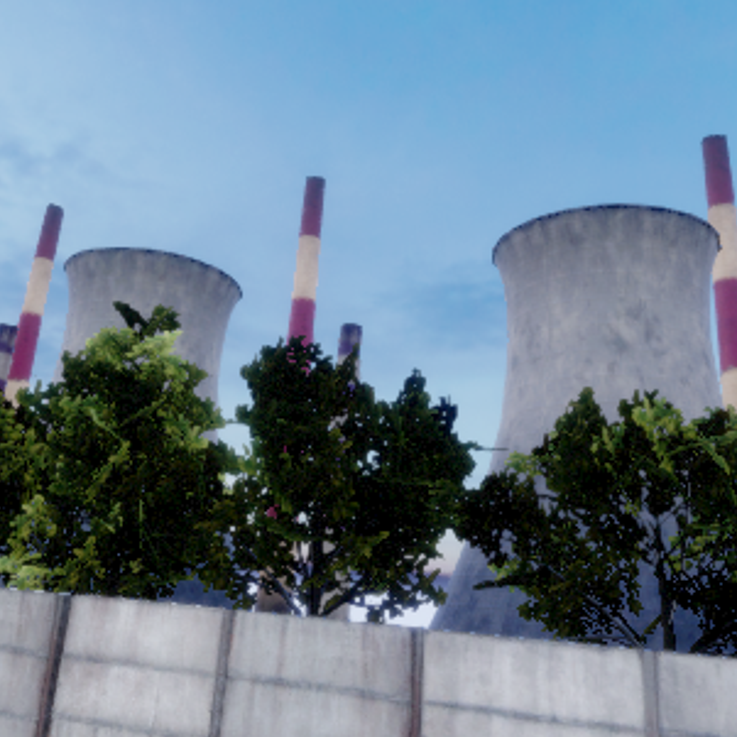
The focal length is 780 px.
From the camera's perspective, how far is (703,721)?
33.9ft

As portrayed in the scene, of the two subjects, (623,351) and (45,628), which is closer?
(45,628)

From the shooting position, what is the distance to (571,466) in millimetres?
17165

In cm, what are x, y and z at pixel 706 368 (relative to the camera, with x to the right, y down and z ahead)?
(3356, -30, 8079)

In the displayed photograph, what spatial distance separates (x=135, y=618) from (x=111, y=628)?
0.47 meters

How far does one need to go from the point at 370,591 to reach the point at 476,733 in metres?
6.98

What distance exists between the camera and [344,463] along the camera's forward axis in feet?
50.1

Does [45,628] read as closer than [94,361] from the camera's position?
Yes

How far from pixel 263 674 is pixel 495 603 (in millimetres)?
63592

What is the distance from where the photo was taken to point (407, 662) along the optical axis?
1152 centimetres

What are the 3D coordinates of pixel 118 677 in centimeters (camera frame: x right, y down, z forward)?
(-402, 486, 1271)

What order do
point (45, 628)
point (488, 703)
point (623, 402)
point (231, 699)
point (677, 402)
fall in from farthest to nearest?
point (677, 402) → point (623, 402) → point (45, 628) → point (231, 699) → point (488, 703)

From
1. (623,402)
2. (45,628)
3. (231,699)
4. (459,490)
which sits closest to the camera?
(231,699)

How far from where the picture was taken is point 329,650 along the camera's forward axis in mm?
11883

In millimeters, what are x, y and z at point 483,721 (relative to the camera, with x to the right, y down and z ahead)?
(1489, 4664, 11012)

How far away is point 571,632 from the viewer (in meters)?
16.6

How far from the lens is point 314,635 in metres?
12.0

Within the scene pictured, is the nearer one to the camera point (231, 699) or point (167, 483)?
point (231, 699)

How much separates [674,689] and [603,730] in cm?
104

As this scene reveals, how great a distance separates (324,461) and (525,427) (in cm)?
6863

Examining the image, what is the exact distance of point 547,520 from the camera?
56.7 feet

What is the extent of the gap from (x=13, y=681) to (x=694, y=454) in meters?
13.0

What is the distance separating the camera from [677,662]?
10574 millimetres
